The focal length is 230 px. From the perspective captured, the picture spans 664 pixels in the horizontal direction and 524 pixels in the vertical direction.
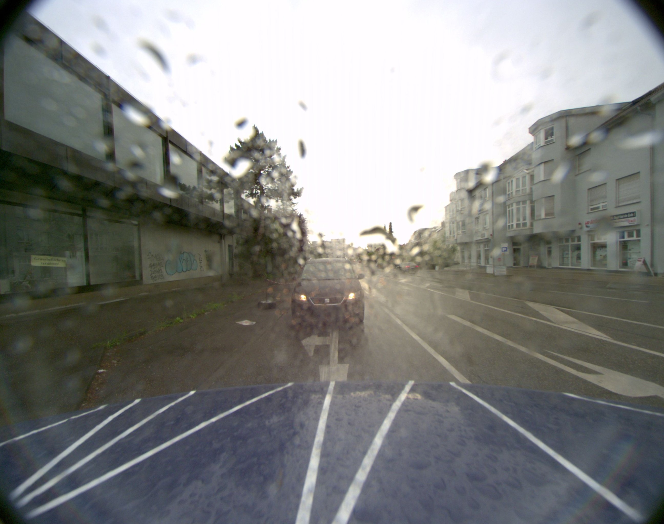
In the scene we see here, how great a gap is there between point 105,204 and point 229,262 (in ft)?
34.8

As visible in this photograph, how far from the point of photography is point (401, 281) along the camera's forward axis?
1763 centimetres

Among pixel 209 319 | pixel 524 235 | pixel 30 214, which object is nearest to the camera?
pixel 209 319

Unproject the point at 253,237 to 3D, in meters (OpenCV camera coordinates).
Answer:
(-7.20, -2.42, 21.06)

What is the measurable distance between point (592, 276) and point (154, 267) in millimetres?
24945

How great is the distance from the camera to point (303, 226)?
29.6 metres

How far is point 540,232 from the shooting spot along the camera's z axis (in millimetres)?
19003

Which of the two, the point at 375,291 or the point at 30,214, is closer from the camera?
the point at 30,214

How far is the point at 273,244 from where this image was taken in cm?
2183

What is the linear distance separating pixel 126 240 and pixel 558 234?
29932mm

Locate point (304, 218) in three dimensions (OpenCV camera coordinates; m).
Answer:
(-3.68, -5.95, 30.23)

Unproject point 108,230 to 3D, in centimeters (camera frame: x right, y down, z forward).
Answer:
(-998, -153, 1035)

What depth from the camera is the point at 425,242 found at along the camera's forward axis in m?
59.9

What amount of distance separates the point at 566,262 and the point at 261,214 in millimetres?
26081

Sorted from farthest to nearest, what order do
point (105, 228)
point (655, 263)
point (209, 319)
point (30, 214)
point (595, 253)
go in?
point (595, 253) > point (655, 263) > point (105, 228) > point (30, 214) > point (209, 319)

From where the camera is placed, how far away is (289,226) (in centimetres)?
2867

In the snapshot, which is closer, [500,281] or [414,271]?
[500,281]

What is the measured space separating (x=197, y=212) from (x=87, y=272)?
514 centimetres

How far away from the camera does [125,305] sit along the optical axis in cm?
826

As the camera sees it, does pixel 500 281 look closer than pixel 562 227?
Yes

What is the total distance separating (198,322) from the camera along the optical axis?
665 cm

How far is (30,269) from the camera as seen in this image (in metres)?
6.40

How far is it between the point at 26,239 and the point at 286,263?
72.9 feet
